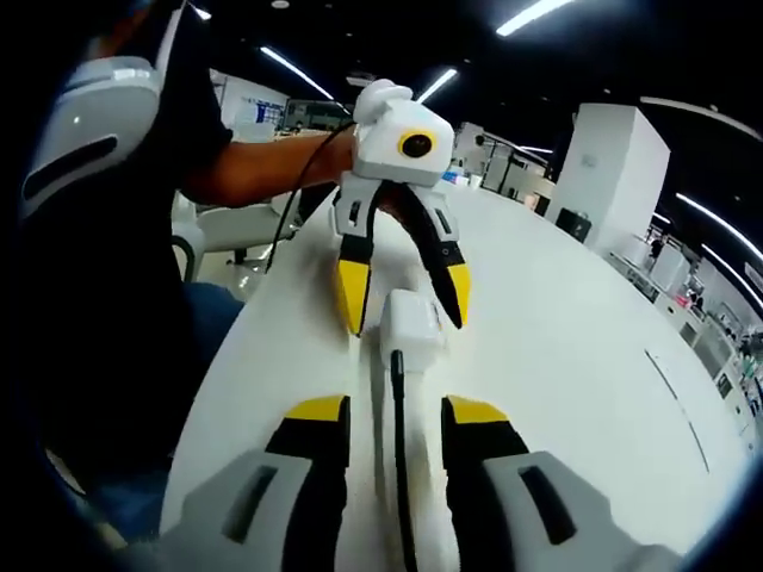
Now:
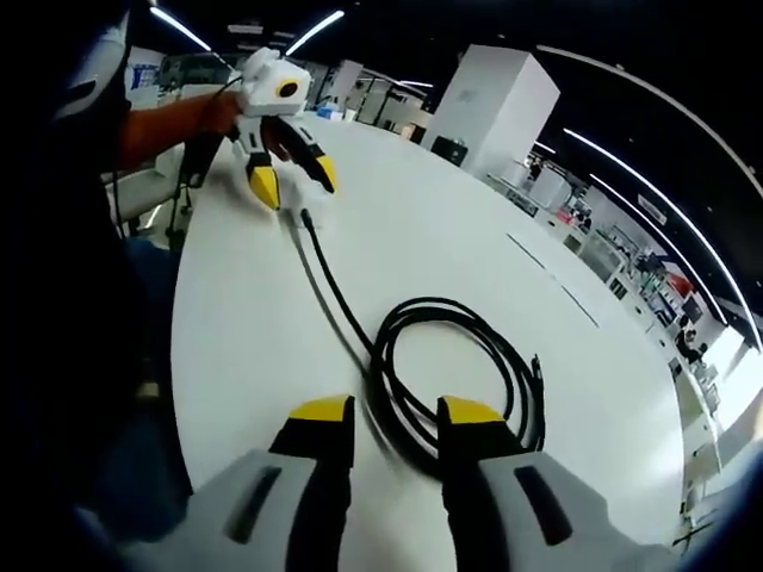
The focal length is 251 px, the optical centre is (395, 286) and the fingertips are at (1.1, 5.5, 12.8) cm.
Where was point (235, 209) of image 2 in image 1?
[310, 307]
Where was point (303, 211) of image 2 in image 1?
[395, 352]
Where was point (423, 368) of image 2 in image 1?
out of view
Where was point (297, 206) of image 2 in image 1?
[387, 341]
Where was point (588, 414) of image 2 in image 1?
out of view
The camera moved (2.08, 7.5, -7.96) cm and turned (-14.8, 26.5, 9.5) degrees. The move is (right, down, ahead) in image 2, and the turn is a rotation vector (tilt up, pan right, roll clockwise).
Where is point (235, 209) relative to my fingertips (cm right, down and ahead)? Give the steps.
Same point in image 1: (310, 307)
Lens distortion: too large to triangulate
Estimated depth ≈ 22.3 cm
Right of the camera ≈ -17.5 cm
Down from the camera ≈ -8.5 cm
From the fingertips = (right, down, depth) - fingertips = (-17.5, -8.5, 22.3) - (1.1, 5.5, 12.8) = (-18.6, -14.0, 9.5) cm
Between the fingers? no
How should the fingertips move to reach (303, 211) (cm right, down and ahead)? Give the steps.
Same point in image 1: (395, 352)
Lens distortion: too large to triangulate
Estimated depth ≈ 22.4 cm
Right of the camera ≈ -8.9 cm
Down from the camera ≈ -7.3 cm
From the fingertips = (right, down, depth) - fingertips = (-8.9, -7.3, 22.4) - (1.1, 5.5, 12.8) = (-10.0, -12.8, 9.6) cm
Between the fingers? no
